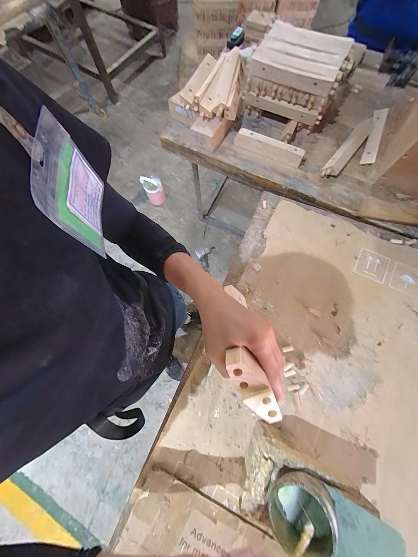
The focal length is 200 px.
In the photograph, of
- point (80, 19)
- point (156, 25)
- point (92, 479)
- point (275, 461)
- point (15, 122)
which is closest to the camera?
point (15, 122)

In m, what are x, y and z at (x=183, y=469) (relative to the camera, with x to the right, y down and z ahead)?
(-0.057, 0.421, 0.447)

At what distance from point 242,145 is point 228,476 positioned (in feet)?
3.011

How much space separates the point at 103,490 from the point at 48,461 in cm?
33.1

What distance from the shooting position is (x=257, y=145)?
65.5cm

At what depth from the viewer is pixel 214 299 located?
0.257 meters

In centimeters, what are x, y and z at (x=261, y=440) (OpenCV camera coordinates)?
(9.3, 28.6, 35.8)

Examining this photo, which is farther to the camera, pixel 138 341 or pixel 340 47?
pixel 340 47

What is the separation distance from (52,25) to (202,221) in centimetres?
151.7

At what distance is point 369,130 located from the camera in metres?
0.649

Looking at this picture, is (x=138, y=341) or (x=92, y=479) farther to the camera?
(x=92, y=479)

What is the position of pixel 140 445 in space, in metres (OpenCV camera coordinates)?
(-0.374, 0.917, 1.113)

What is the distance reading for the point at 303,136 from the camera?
703 millimetres

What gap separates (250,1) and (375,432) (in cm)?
221.3

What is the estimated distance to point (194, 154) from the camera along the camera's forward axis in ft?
2.348

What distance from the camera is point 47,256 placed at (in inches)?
6.53

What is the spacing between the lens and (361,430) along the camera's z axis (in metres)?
0.458

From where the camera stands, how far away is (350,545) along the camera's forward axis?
26.4 centimetres

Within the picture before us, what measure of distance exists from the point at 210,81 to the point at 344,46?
38.6 cm

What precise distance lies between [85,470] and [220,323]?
58.59 inches

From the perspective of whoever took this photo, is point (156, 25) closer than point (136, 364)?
No

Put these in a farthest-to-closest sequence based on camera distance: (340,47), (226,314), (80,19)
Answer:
(80,19) > (340,47) > (226,314)

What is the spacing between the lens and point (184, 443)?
18.22 inches
